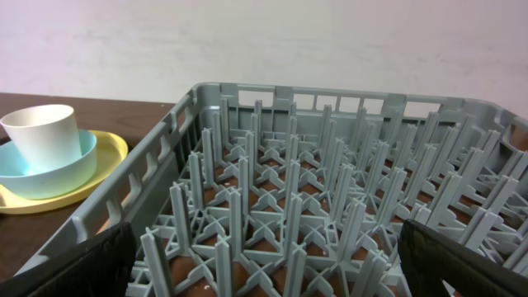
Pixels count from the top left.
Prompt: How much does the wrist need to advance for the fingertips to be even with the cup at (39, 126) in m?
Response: About 0.215 m along the axis.

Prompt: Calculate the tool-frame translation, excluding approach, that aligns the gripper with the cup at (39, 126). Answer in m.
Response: Go 0.258 m to the left and 0.034 m down.

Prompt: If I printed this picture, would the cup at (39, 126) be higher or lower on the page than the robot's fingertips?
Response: In the picture, the cup at (39, 126) appears higher than the robot's fingertips.

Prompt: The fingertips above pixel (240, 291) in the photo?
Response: Yes.

